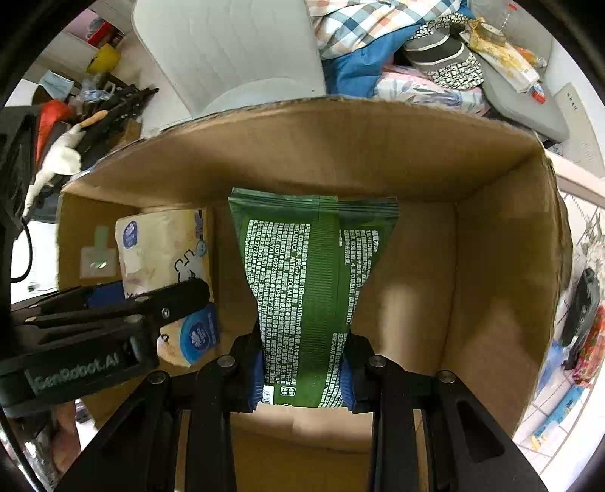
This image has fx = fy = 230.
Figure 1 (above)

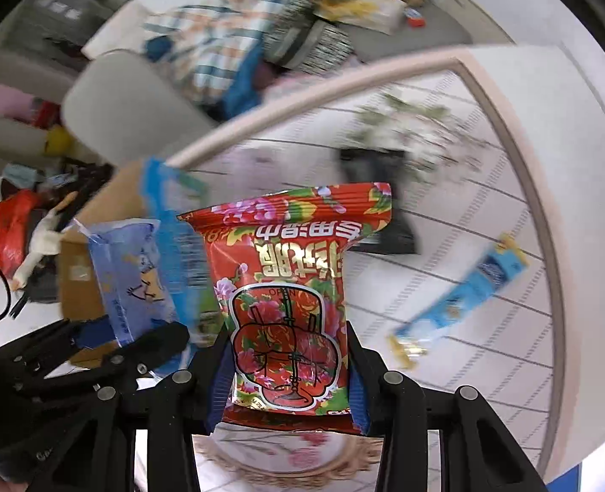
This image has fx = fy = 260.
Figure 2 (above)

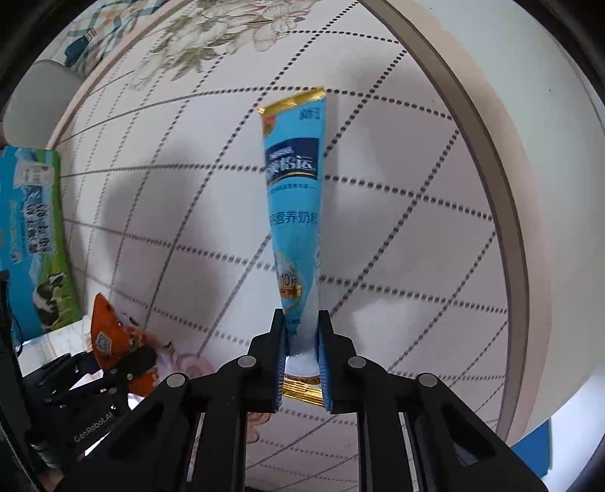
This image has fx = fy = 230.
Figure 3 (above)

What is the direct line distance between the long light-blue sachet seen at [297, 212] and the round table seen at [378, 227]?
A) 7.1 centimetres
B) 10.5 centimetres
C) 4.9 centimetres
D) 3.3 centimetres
C
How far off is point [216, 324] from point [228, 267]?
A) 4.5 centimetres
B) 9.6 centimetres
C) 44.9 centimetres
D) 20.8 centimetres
A
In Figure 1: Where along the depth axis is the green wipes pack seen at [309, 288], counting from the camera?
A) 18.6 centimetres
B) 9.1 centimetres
B
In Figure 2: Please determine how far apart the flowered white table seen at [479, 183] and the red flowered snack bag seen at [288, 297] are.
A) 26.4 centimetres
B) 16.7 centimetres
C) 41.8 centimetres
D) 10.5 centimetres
A
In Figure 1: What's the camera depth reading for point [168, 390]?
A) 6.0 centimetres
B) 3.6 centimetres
A
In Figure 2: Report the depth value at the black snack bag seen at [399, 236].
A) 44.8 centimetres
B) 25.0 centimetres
B
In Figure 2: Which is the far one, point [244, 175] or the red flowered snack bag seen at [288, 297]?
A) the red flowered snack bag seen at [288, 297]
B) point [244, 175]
B
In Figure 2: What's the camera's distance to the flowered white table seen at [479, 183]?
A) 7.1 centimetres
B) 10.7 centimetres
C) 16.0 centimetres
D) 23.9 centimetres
D
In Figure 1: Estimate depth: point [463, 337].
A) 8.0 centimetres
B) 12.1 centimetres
B
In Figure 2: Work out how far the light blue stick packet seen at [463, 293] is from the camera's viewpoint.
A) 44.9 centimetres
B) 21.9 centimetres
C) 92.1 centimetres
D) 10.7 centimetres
B
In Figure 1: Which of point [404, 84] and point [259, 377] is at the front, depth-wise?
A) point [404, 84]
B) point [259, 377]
B
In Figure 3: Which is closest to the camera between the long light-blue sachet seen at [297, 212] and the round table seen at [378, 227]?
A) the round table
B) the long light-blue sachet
B
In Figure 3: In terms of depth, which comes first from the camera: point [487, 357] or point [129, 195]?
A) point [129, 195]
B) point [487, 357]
B
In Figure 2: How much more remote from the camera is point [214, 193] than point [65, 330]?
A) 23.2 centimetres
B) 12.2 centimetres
A
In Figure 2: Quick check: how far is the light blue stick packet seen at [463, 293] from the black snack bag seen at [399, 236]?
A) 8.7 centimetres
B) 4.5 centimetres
A
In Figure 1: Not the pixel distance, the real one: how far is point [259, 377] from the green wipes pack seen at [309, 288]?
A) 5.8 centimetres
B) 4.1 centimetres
B
